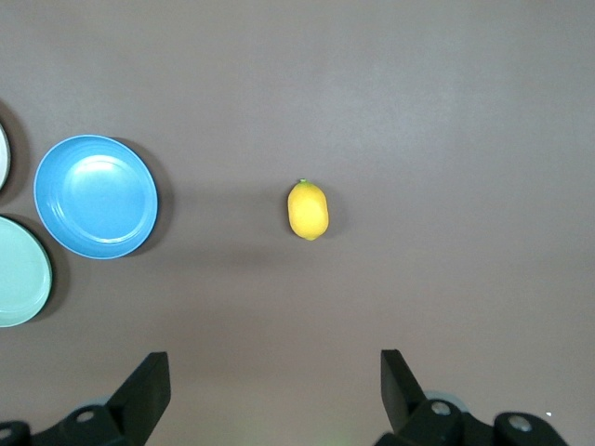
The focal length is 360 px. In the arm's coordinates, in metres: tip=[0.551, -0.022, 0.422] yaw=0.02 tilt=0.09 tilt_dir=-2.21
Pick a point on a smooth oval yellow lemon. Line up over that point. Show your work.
Smooth oval yellow lemon: at (307, 200)
Where the gripper would land: (304, 218)
Offset right in the picture ≈ 0.005 m
Offset up in the picture ≈ 0.026 m
Picture right, in the arm's axes = (cos(yaw), sin(yaw)) = (cos(0.02), sin(0.02)) = (1.000, 0.020)
Picture up, in the arm's axes = (-sin(yaw), cos(yaw)) = (-0.020, 1.000)
Move = offset right · picture right + offset up · picture up = 0.005 · (1.000, 0.020) + 0.026 · (-0.020, 1.000) = (0.004, 0.026) m
Target = tip + move = (0.551, -0.022) + (0.004, 0.026) = (0.555, 0.004) m
Distance to move = √(0.004² + 0.026²) = 0.026 m
Already lined up (within 0.02 m)? 0.026 ≥ 0.02, so no
